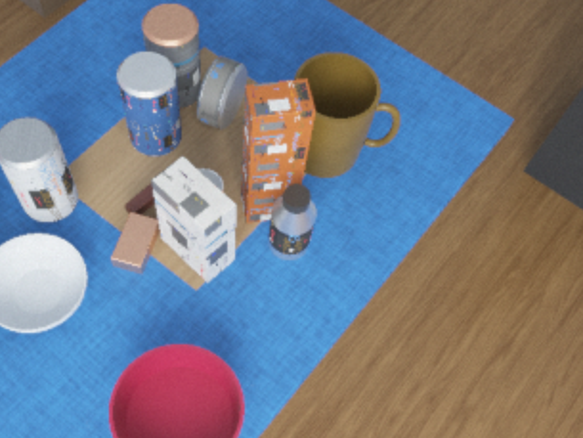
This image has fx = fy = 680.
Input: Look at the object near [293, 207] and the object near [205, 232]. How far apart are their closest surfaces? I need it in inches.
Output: 2 inches
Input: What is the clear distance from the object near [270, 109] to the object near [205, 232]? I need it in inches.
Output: 2 inches
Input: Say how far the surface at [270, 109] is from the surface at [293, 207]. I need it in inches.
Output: 5 inches
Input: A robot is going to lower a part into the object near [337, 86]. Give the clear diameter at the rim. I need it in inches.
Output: 4 inches
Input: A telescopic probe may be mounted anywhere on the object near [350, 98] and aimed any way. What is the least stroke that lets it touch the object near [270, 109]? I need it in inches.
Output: 1 inch
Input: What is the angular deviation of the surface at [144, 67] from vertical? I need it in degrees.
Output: 90 degrees
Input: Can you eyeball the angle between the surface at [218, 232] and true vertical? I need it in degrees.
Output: 1 degree
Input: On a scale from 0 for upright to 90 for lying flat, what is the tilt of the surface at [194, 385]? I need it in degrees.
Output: 90 degrees
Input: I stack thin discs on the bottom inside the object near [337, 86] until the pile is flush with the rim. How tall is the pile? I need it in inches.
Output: 5 inches
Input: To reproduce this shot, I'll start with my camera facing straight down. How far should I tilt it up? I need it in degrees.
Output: 30 degrees
